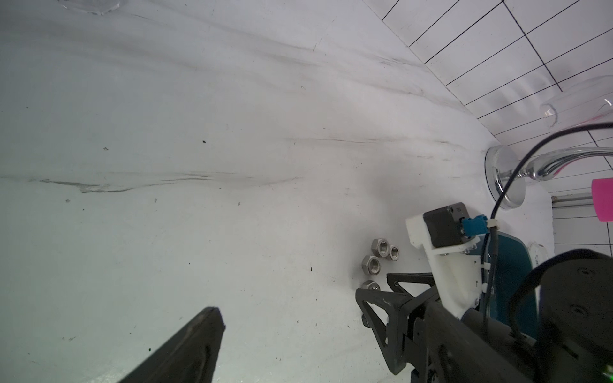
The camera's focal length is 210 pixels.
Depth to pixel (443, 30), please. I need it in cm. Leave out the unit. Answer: 40.4
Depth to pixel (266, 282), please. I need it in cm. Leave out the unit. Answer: 23.2
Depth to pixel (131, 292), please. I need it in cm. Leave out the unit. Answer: 17.8
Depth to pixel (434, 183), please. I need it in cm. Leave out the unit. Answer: 40.6
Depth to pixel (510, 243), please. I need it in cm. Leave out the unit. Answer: 37.8
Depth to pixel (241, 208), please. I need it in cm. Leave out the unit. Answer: 23.1
